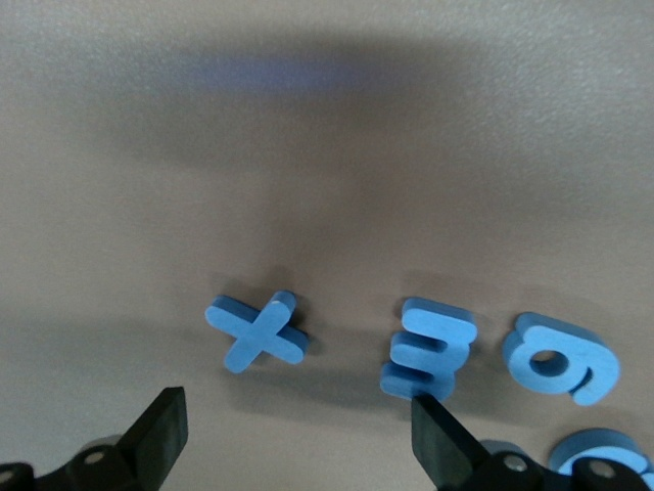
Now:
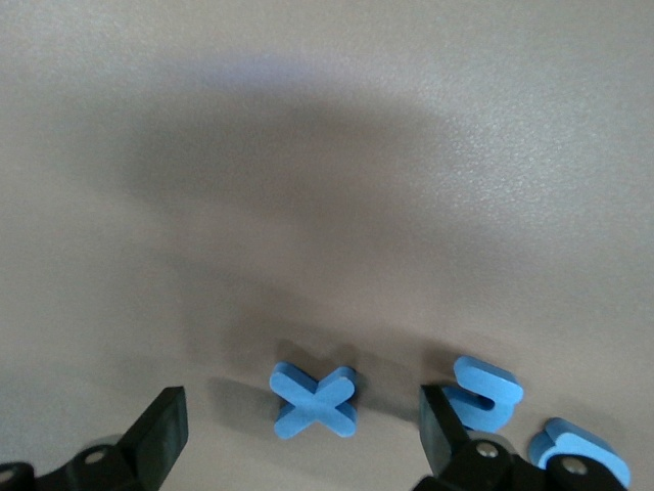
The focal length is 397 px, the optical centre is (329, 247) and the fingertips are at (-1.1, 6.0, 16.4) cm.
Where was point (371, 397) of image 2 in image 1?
[317, 319]
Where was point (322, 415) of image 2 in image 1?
[265, 344]
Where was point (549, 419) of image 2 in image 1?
[515, 316]
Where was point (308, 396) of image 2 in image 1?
[247, 326]
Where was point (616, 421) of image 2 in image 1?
[598, 305]
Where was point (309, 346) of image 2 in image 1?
[242, 274]
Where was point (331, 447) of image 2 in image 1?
[283, 373]
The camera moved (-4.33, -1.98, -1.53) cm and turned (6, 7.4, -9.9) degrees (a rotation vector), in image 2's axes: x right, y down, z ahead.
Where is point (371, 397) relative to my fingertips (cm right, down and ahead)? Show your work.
In image 1: (317, 319)
Lens distortion: small
Corrected for the turn = (317, 319) rotated by (-6, -7.4, 9.9) degrees = (248, 356)
Shift in x = 248 - 371 = -123 px
Pixels from centre = 248 - 329 = -81 px
Depth = (focal length * move right - pixels from centre * move ahead) / shift = (397 * (-4.33) - (-81) * (-1.53)) / (-123) = (-1719.01 - 123.93) / (-123) = -1842.94 / (-123) = 15.0 cm
Right of the camera = (x - centre x) * depth / focal length = (371 - 329) * 15.0 / 397 = 1.6 cm
Down from the camera = (y - centre y) * depth / focal length = (397 - 247) * 15.0 / 397 = 5.7 cm
Offset = (right, down, depth) - fingertips = (1.6, 5.7, 15.0) - (-1.1, 6.0, 16.4) = (2.7, -0.3, -1.4) cm
Between the fingers? maybe
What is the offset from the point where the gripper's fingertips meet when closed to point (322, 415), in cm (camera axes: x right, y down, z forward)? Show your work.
In image 1: (265, 344)
Lens distortion: small
Corrected for the turn = (265, 344) rotated by (-6, -7.4, 9.9) degrees = (188, 375)
Shift in x = 188 - 322 = -134 px
Pixels from centre = 188 - 329 = -141 px
Depth = (focal length * move right - pixels from centre * move ahead) / shift = (397 * (-4.33) - (-141) * (-1.53)) / (-134) = (-1719.01 - 215.73) / (-134) = -1934.74 / (-134) = 14.4 cm
Right of the camera = (x - centre x) * depth / focal length = (322 - 329) * 14.4 / 397 = -0.3 cm
Down from the camera = (y - centre y) * depth / focal length = (415 - 247) * 14.4 / 397 = 6.1 cm
Offset = (right, down, depth) - fingertips = (-0.3, 6.1, 14.4) - (-1.1, 6.0, 16.4) = (0.8, 0.1, -2.0) cm
Between the fingers? yes
